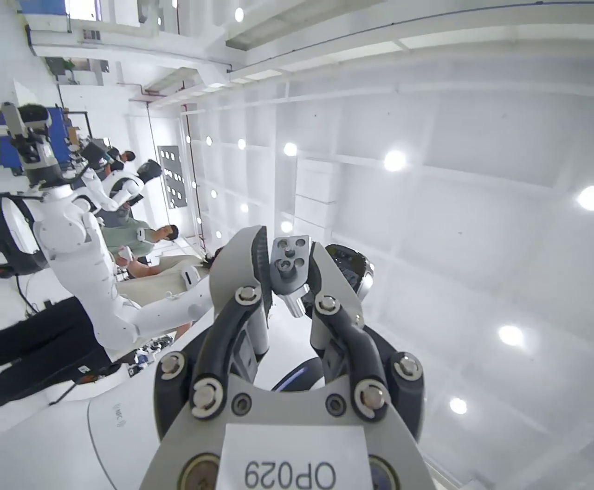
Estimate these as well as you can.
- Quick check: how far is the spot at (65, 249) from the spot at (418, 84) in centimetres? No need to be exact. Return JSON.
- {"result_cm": 405}
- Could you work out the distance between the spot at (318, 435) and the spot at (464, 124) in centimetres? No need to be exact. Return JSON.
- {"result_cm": 385}
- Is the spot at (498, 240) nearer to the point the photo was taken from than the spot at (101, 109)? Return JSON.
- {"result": true}
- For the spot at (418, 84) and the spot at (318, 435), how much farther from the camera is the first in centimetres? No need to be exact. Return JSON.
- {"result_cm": 286}
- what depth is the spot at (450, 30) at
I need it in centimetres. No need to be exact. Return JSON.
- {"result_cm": 226}
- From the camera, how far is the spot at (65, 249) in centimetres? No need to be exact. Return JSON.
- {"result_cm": 43}
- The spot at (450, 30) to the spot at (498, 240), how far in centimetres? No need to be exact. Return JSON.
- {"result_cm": 252}
